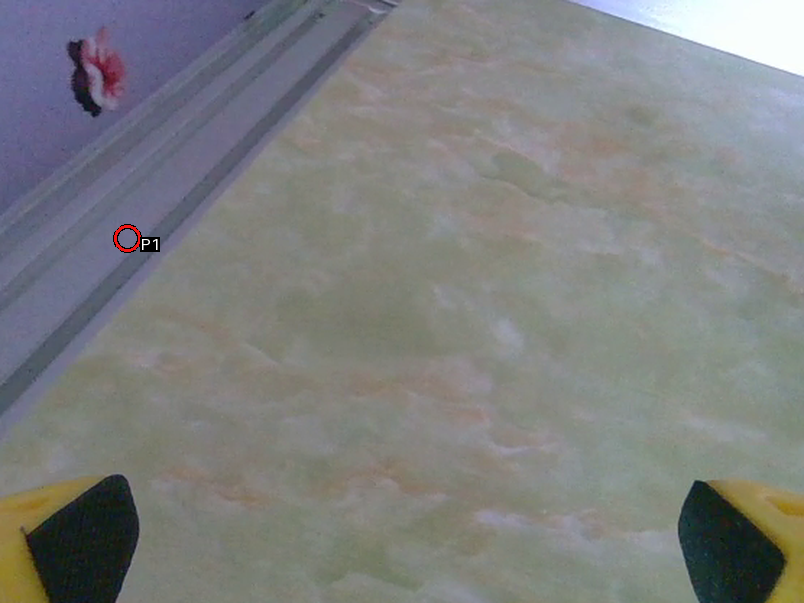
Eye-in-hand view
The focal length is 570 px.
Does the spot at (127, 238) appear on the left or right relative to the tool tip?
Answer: I'd say left.
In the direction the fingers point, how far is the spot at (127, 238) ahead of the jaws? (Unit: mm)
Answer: Approx. 149 mm.
